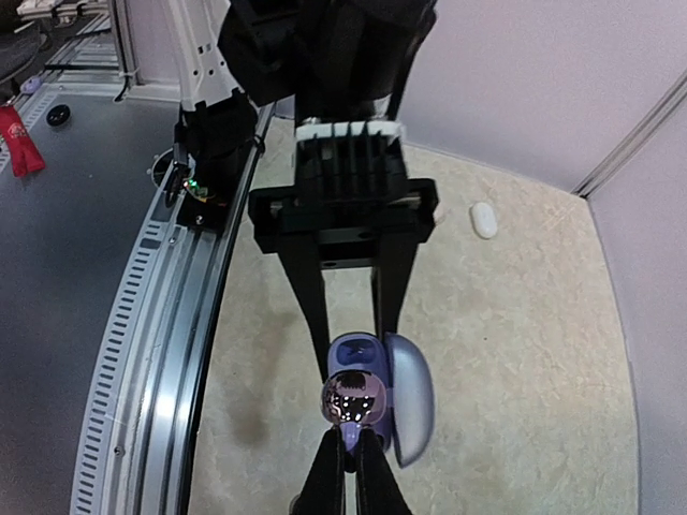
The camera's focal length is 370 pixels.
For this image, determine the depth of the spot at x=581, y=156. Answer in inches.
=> 26.5 inches.
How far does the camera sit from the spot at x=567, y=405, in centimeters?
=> 45.9 centimeters.
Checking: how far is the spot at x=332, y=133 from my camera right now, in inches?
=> 4.5 inches.
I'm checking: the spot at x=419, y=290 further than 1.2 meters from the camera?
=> No.
